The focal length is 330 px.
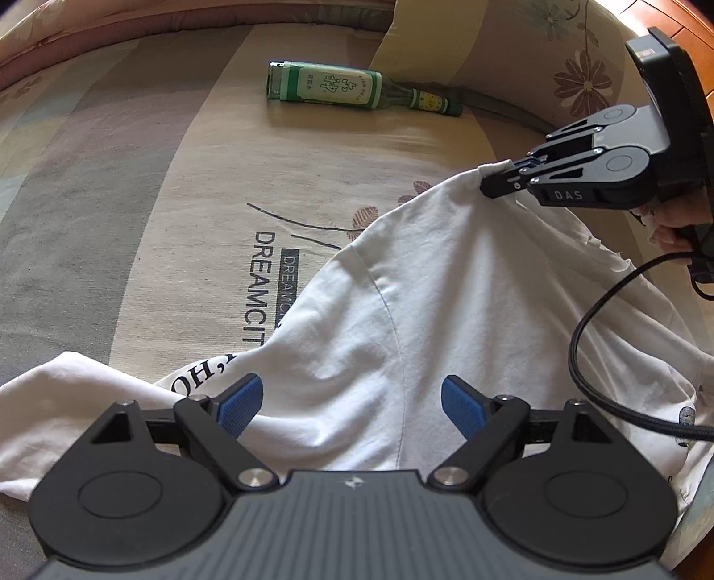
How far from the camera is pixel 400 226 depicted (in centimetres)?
22.0

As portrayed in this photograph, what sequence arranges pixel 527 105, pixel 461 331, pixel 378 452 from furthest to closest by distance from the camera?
pixel 527 105, pixel 461 331, pixel 378 452

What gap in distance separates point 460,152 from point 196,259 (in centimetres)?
29.4

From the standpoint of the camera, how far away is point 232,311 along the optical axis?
219mm

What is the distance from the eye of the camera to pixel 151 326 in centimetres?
20.2

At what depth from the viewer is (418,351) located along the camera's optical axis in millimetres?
197

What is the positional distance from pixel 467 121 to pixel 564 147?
0.212m

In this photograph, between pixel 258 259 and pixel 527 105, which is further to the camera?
pixel 527 105

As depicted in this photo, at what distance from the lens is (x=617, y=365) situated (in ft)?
0.730

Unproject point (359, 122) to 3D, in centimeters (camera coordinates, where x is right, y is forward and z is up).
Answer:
(0.6, 33.3, 19.8)

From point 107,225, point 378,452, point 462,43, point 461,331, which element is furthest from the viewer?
point 462,43

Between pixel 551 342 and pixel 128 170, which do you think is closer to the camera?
pixel 551 342

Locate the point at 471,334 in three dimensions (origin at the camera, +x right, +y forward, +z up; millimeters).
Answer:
(76, 206, -22)

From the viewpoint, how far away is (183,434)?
0.266ft

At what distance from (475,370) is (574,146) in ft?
0.594

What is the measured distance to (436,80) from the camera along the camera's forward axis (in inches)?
14.02

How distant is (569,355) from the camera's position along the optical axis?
8.54 inches

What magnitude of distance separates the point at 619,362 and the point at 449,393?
0.721 feet

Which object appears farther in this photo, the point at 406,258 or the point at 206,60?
the point at 206,60

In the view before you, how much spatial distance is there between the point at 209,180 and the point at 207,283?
107mm

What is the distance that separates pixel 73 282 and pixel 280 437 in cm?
21.4

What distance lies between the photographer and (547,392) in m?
0.209

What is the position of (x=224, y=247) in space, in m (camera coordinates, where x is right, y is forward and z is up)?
(-0.098, 0.239, 0.041)
